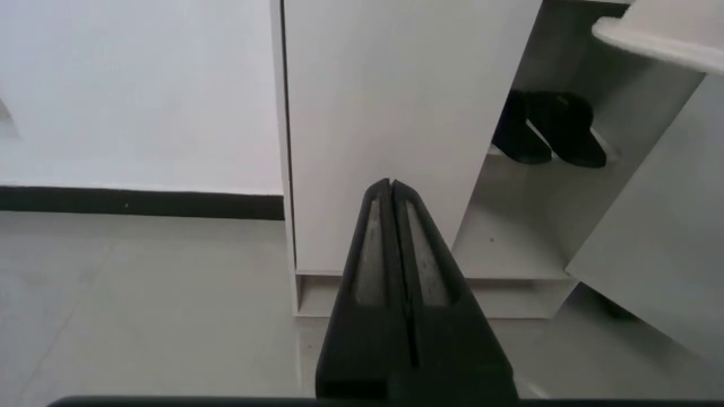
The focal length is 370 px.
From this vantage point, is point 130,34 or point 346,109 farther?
point 130,34

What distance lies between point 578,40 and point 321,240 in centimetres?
63.2

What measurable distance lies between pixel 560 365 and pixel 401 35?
2.417 ft

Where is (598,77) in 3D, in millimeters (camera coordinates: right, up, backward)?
(450, 245, -680)

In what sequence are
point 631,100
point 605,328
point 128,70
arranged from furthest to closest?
point 605,328 > point 128,70 > point 631,100

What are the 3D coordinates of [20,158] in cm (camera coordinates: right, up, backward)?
(-75.4, 11.2, -82.3)

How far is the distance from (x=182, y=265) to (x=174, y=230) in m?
0.111

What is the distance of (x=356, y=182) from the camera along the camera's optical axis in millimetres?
531

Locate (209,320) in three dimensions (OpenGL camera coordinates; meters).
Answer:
(-0.305, -0.230, -0.759)

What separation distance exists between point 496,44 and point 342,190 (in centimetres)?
27.1

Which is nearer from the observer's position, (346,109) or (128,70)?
(346,109)

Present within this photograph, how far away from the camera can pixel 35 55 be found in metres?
0.688

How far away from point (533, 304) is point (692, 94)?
519 mm

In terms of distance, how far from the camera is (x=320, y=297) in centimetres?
78.6

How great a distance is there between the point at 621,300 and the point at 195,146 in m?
0.916

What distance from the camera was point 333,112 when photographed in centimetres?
45.6

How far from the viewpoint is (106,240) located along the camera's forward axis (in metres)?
0.870

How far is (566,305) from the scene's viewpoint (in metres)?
0.869

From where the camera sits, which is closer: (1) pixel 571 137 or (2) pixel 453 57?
(2) pixel 453 57

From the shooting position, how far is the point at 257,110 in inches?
30.52

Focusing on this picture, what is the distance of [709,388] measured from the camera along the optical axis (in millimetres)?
756

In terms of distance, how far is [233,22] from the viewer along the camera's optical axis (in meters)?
0.664

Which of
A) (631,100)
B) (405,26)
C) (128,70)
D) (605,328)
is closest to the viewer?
(405,26)
